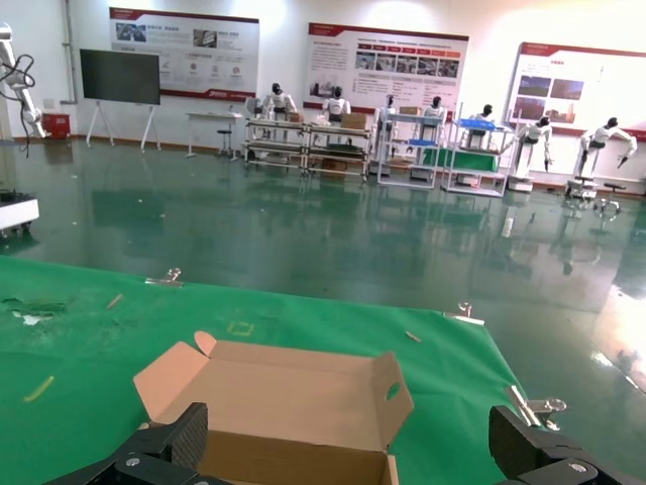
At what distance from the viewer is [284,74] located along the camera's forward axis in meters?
6.033

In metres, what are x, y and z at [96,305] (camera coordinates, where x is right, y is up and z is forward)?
(-0.395, -0.105, 0.678)

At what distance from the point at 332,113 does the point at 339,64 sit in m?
0.779

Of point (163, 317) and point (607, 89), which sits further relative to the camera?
point (607, 89)

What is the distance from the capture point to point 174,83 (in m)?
6.053

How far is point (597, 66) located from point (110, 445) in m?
7.165

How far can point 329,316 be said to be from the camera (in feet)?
2.379

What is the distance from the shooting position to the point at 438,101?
5939 mm

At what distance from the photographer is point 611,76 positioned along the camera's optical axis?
5606 mm

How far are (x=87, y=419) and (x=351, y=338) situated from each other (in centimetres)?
38.2

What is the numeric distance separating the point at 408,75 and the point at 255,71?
2303 millimetres

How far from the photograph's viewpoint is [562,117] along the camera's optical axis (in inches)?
229.23

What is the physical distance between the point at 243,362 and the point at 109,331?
0.734 feet

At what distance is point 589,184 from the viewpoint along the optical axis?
5.959 meters

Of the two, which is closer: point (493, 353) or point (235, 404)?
point (235, 404)

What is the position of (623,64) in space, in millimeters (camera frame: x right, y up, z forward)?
(4228, 2564, 5546)

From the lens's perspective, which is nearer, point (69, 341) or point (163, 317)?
point (69, 341)

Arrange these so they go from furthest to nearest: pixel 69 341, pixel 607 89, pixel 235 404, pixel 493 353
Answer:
1. pixel 607 89
2. pixel 493 353
3. pixel 69 341
4. pixel 235 404

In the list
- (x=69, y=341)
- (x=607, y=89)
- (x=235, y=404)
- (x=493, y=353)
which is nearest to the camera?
(x=235, y=404)

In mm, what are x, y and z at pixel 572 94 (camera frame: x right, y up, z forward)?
(3621, 2201, 5720)

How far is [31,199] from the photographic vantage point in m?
2.751

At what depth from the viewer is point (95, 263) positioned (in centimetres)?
247.8

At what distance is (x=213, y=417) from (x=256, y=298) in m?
0.351
